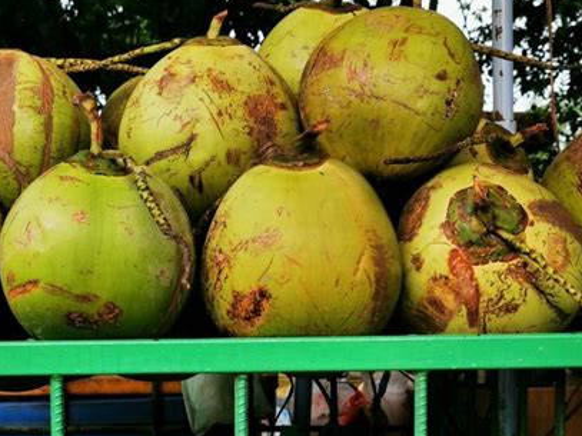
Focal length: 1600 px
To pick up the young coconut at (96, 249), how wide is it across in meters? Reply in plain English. I'd put it at 0.20 meters.
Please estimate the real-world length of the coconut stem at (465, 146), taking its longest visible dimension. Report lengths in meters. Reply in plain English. About 0.19 meters.
